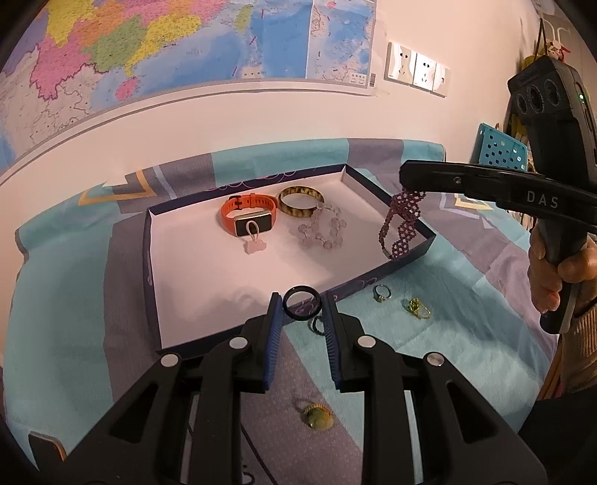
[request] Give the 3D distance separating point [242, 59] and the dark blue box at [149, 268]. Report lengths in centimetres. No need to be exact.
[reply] About 30cm.
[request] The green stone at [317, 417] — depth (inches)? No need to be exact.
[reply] About 5in.
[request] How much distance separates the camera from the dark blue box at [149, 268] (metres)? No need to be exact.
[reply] About 0.18m.
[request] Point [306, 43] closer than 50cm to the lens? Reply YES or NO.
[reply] YES.
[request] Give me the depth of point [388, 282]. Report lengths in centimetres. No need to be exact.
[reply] About 22cm.
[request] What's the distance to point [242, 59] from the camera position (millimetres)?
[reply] About 247mm.
